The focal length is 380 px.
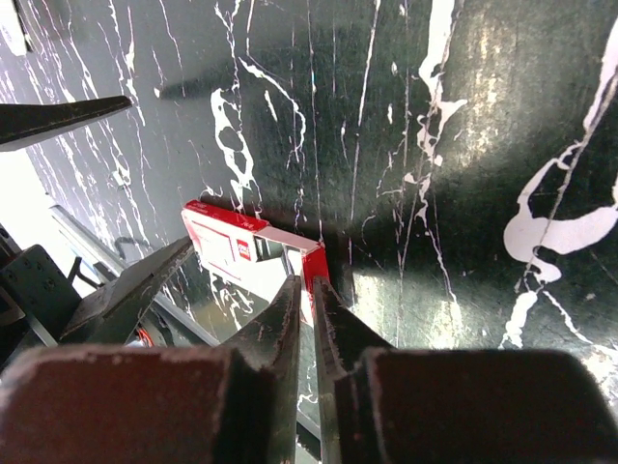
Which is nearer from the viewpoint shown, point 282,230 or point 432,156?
point 432,156

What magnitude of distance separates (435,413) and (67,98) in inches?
14.68

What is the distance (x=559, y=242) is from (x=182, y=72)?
163mm

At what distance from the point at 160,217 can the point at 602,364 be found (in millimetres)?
263

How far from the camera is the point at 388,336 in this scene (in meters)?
0.152

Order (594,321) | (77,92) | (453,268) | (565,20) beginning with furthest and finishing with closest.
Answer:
(77,92) > (453,268) > (594,321) > (565,20)

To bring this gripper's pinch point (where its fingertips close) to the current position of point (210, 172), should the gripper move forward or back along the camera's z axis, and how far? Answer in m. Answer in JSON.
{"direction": "forward", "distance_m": 0.046}

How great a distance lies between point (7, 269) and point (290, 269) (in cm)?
13.1

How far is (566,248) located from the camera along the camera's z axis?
0.090m

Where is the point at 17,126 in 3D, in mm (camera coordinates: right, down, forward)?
(-121, -45, 153)

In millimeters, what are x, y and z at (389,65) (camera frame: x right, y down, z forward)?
(21, -46, 101)

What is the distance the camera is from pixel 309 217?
0.154 metres

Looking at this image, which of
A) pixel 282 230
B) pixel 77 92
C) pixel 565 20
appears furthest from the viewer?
pixel 77 92

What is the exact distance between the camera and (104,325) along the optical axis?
17.3cm

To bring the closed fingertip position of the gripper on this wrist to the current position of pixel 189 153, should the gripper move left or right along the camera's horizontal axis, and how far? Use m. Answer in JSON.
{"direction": "left", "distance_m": 0.064}

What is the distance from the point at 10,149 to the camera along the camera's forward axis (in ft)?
0.531

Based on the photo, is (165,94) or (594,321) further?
(165,94)

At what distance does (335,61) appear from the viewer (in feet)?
0.368

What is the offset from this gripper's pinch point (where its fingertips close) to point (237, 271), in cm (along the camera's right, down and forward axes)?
(-3.7, -0.1, 4.7)

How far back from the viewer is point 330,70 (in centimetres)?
11.5

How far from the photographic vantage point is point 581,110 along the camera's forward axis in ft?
0.250

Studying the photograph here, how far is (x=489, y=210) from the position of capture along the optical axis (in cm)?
9.9

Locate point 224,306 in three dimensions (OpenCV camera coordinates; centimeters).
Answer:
(-6.2, 4.9, 26.4)

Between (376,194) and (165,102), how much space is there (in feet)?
0.437

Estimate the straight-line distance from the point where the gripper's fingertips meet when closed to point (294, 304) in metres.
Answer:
0.039

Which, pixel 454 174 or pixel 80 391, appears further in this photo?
pixel 454 174

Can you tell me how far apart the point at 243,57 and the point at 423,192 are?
8.4cm
